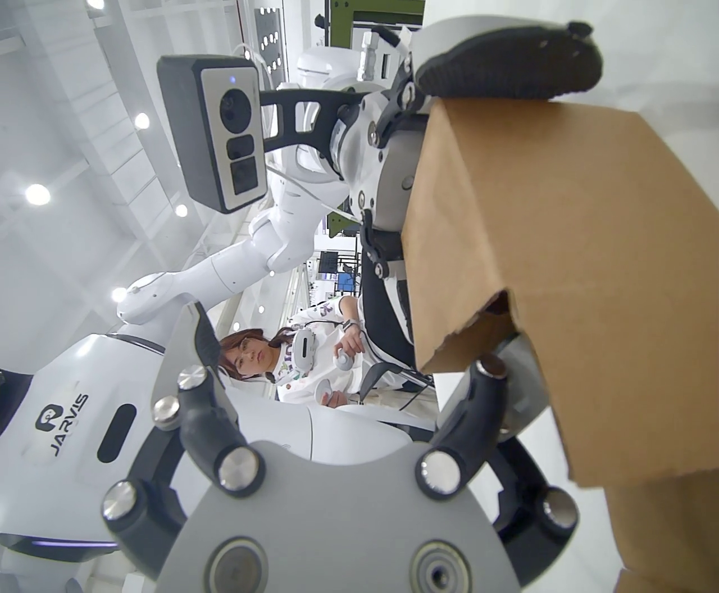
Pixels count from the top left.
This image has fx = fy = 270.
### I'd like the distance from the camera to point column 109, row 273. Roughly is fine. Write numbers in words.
Three hundred ninety-three centimetres

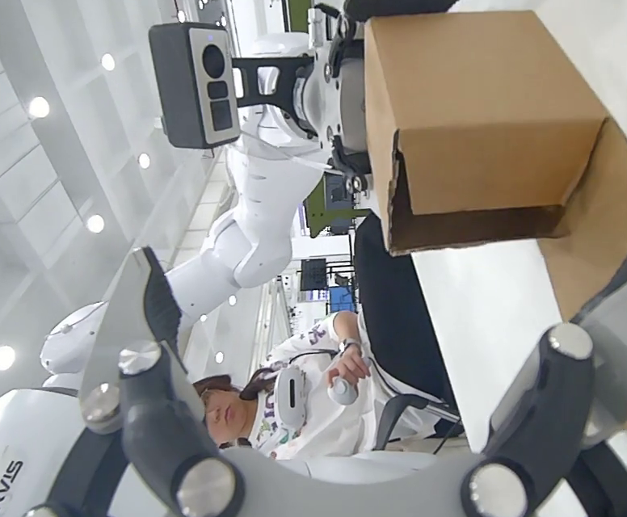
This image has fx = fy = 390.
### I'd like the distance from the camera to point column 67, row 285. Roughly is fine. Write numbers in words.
Five hundred two centimetres

